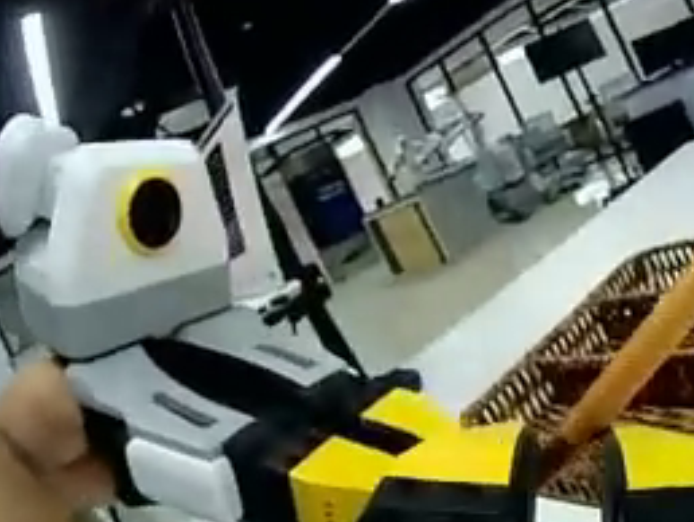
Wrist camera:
point <496, 73>-point <453, 380> closer to camera = point <453, 380>
distance from camera to point <310, 57> (meters) = 5.6
viewer distance to point <663, 216> (meters) = 0.7
